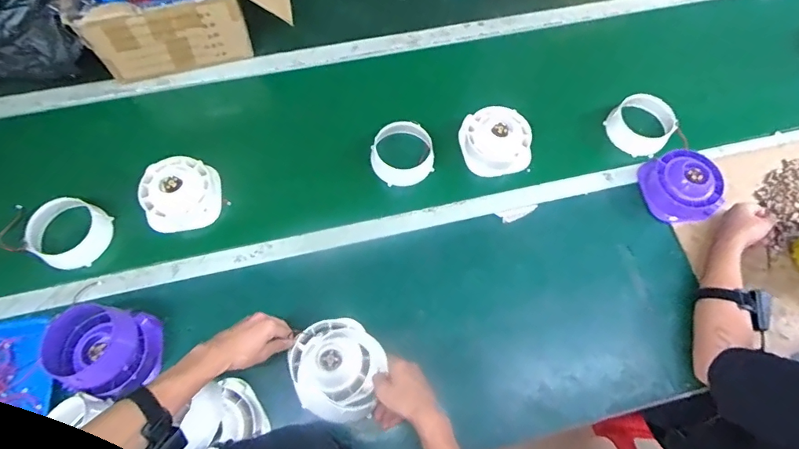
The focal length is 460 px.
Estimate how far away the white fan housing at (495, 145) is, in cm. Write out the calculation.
Edges: (458, 140), (532, 140)
Real size ≈ 15.1 cm
Apparent size = 532 - 458 = 74 px
Distance = focal length × real size / apparent size = 460 × 15.1 / 74 = 93.9 cm
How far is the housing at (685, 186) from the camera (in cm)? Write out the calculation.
Edges: (637, 181), (724, 181)
Real size ≈ 17.0 cm
Apparent size = 724 - 637 = 87 px
Distance = focal length × real size / apparent size = 460 × 17.0 / 87 = 89.9 cm
